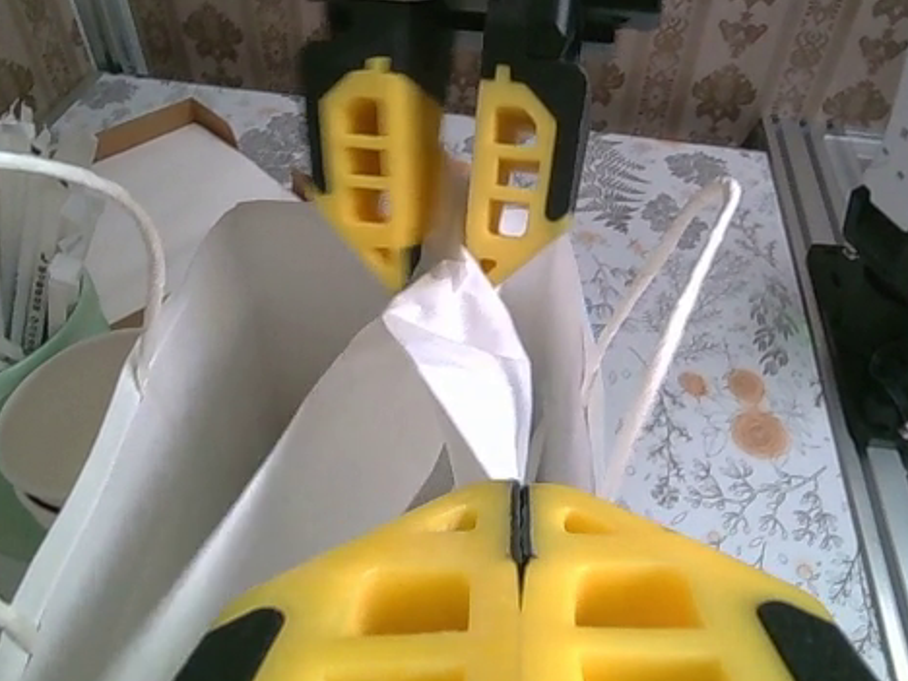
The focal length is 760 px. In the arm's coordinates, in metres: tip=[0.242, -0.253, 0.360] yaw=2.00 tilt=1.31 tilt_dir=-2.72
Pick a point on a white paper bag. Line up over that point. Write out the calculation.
White paper bag: pixel (220, 478)
Where the gripper would land: below the picture
Gap right in the picture ≈ -0.099 m
Gap up in the picture ≈ 0.099 m
Picture right, in the arm's axes = (cos(yaw), sin(yaw)) = (cos(2.00), sin(2.00)) = (-0.416, 0.909)
Picture up, in the arm's axes = (-sin(yaw), cos(yaw)) = (-0.909, -0.416)
Move = gap right × picture right + gap up × picture up = -0.099 × (-0.416, 0.909) + 0.099 × (-0.909, -0.416) = (-0.049, -0.131) m
New position = tip + move = (0.242, -0.253) + (-0.049, -0.131) = (0.193, -0.384) m
Length of the move = √((-0.049)² + (-0.131)²) = 0.140 m
Lined up before moving (within 0.02 m)? 0.140 ≥ 0.02, so no
